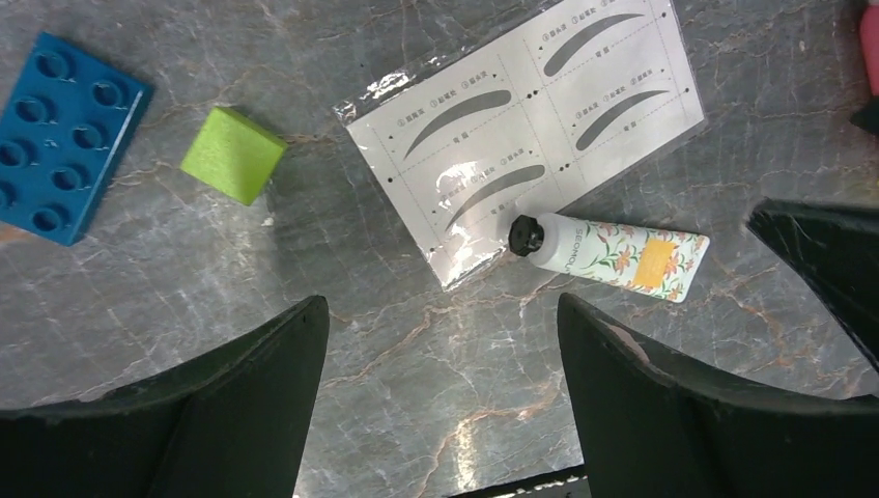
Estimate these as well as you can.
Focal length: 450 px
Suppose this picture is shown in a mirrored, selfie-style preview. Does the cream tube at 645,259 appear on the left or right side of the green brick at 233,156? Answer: left
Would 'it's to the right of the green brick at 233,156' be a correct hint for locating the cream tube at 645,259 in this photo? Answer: yes
